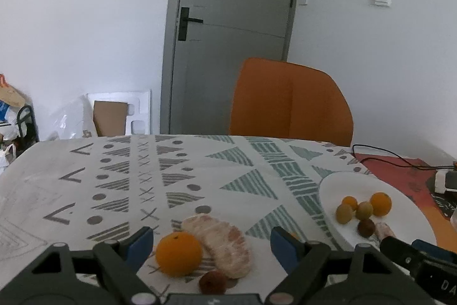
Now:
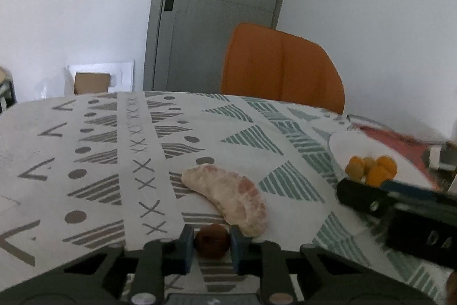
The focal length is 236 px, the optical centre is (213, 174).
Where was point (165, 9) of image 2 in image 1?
[179, 39]
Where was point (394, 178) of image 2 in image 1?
[387, 215]
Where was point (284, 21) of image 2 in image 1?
[295, 45]
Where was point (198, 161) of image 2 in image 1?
[197, 210]
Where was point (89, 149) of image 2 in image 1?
[104, 196]
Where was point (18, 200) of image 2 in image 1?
[45, 239]
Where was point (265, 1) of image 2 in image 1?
[276, 26]
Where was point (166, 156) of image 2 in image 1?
[170, 206]
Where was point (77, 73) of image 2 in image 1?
[96, 101]
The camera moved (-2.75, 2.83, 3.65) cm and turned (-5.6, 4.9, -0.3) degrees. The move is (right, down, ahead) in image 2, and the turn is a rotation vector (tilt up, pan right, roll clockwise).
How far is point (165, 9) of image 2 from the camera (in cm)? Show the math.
Match in image 1: (179, 39)
Lens distortion: too large to triangulate
Depth ≈ 120.2 cm
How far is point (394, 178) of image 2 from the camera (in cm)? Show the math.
Match in image 1: (387, 215)
Lens distortion: too large to triangulate
Depth ≈ 28.7 cm
